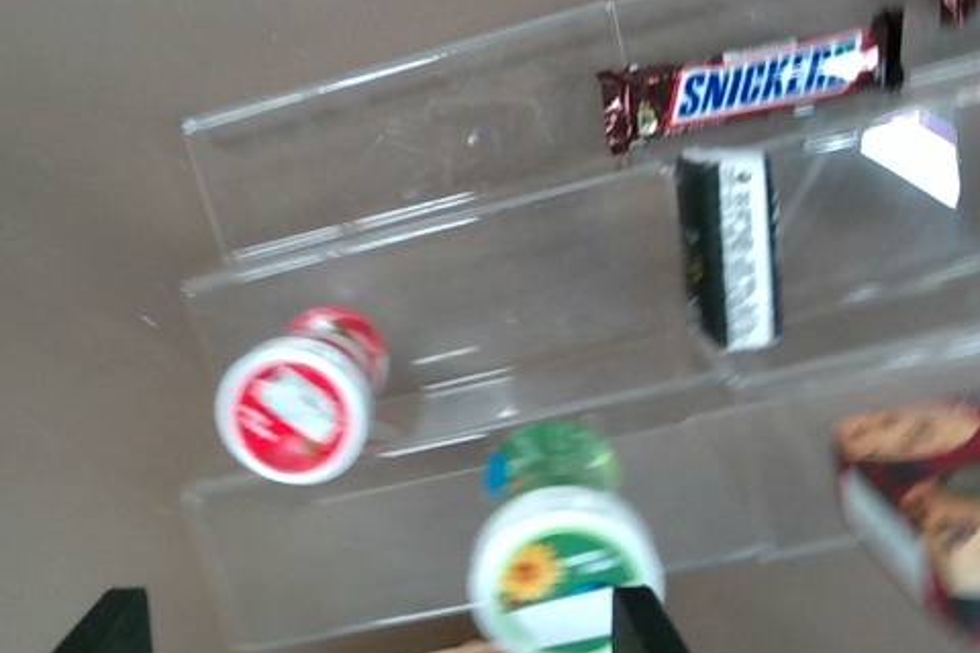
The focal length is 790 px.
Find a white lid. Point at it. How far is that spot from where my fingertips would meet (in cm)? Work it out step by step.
Where the fingertips would meet: at (384, 593), depth ≈ 15.5 cm
White lid: at (562, 545), depth ≈ 23.3 cm
Ahead = object depth − fingertip depth = 23.3 − 15.5 = 7.8 cm
Right of the fingertips ≈ 4.8 cm
Down from the fingertips ≈ 1.3 cm
Distance = √(ahead² + right² + down²) = √(7.8² + 4.8² + 1.3²) = 9.3 cm
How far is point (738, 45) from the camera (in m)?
0.411
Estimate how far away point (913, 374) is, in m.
0.313
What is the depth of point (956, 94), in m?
0.404
